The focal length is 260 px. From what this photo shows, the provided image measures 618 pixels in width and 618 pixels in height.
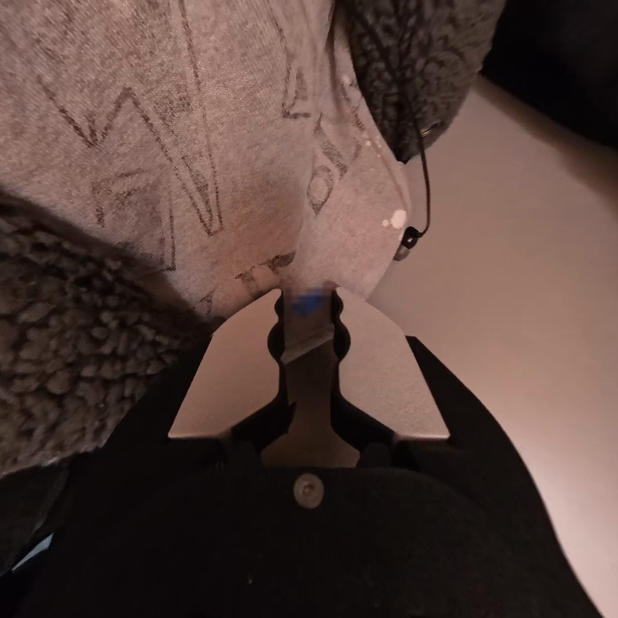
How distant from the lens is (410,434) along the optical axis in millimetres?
63

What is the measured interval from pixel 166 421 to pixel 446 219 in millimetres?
184

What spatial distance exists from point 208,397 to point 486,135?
0.735ft

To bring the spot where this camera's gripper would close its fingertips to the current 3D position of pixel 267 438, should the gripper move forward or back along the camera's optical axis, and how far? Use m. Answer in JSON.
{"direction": "back", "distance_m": 0.070}

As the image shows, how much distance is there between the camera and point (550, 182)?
0.514 ft

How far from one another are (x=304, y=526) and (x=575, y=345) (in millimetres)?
173

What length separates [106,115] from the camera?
5.7cm

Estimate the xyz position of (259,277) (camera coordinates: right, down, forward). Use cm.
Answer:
(-2.4, -1.5, 12.4)

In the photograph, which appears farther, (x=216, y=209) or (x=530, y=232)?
(x=530, y=232)

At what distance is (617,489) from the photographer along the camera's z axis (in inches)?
4.93

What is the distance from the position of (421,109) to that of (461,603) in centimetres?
16.4

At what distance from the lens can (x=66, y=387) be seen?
0.057m

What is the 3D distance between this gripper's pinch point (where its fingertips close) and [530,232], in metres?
0.138

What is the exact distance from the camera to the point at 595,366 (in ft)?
0.446

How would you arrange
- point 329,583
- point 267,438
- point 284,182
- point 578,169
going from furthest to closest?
1. point 578,169
2. point 284,182
3. point 267,438
4. point 329,583

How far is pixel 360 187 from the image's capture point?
13.4cm

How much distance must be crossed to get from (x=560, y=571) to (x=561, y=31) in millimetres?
210

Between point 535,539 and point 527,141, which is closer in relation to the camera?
point 535,539

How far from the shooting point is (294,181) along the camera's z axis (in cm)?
10.8

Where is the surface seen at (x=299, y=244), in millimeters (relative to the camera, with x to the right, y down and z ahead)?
(-5, -33, 131)

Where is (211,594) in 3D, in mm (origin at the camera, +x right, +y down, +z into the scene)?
(-14, 42, 38)

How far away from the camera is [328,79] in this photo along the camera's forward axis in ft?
0.325

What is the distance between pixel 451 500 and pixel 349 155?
133 millimetres

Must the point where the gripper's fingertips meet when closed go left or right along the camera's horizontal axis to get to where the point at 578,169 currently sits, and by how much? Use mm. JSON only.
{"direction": "right", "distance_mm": 160}

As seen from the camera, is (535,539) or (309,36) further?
(309,36)

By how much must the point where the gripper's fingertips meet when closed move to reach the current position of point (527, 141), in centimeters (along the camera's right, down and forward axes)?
(13.8, -9.8, 2.0)

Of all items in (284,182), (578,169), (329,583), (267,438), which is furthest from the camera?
(578,169)
